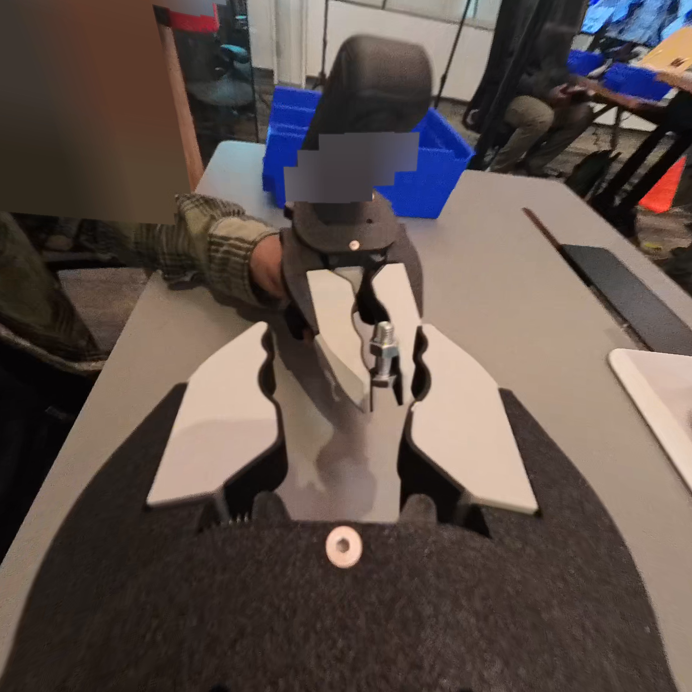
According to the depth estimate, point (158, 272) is 13.0 inches from the camera.
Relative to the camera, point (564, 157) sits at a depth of 132.4 inches.
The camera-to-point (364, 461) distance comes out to 9.2 inches.
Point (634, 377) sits 12.7 inches from the camera.
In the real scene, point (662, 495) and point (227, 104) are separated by 98.2 inches, point to point.
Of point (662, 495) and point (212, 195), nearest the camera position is point (662, 495).
